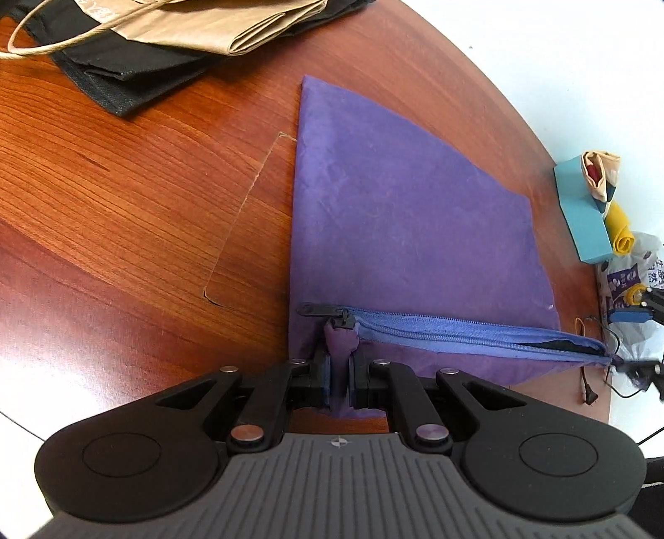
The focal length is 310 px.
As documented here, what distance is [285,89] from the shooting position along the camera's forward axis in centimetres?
19.7

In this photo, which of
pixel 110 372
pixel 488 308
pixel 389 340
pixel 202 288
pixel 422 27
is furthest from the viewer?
pixel 422 27

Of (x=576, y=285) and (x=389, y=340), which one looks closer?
(x=389, y=340)

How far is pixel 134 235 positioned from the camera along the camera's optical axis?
0.13 m

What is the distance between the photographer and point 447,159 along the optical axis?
0.853 feet

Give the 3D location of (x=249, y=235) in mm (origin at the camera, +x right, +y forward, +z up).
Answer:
(-43, 160, 18)

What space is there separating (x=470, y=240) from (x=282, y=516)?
24.9 cm

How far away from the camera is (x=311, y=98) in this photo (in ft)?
0.67

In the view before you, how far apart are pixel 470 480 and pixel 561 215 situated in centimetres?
63.8

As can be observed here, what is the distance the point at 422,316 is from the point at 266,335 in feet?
0.32

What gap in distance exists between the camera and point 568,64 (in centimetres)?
37.1

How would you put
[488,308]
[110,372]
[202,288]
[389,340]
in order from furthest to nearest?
[488,308]
[389,340]
[202,288]
[110,372]

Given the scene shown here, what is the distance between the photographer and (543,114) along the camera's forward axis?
1.635 ft

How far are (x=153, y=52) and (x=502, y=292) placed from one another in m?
0.32

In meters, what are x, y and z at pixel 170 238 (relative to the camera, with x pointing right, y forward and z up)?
(-0.077, 0.137, 0.015)

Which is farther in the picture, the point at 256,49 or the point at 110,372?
the point at 256,49

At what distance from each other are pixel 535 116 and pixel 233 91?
635 mm

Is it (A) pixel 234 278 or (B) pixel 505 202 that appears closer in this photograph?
(A) pixel 234 278

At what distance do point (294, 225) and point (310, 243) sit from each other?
14 millimetres

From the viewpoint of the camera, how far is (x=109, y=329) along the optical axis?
0.368 feet

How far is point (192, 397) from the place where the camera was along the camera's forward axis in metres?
0.08

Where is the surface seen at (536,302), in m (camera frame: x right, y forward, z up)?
(0.218, 0.288, -0.035)

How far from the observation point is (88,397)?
98mm
